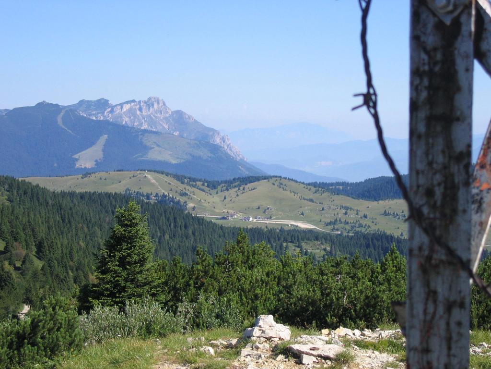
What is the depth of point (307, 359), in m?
8.258
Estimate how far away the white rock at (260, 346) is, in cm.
928.9
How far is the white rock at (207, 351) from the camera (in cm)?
935.9
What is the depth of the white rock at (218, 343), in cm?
1020.3
